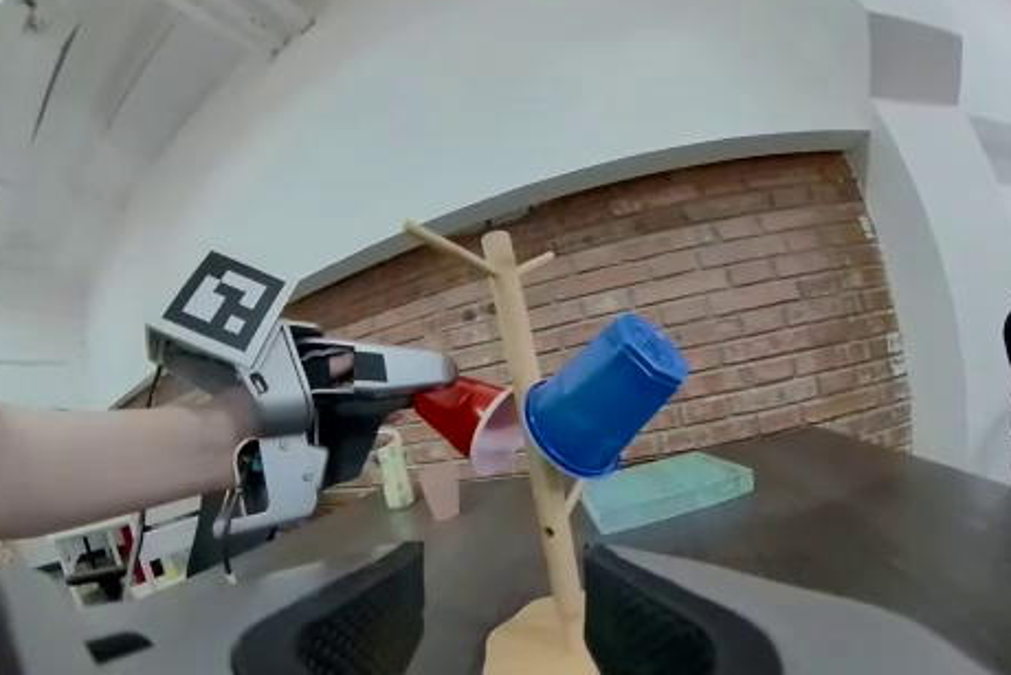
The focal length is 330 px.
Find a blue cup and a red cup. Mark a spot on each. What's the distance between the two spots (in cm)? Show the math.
Blue cup: at (590, 412), depth ≈ 16.9 cm
Red cup: at (478, 414), depth ≈ 22.4 cm
Offset in the image plane ≈ 6.2 cm
Depth offset = 22.4 - 16.9 = 5.5 cm
Total distance = √(offset in the image plane² + depth offset²) = √(6.2² + 5.5²) = 8.3 cm
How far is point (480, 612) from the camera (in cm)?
31.1
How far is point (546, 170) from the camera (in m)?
0.673
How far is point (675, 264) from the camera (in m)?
0.714
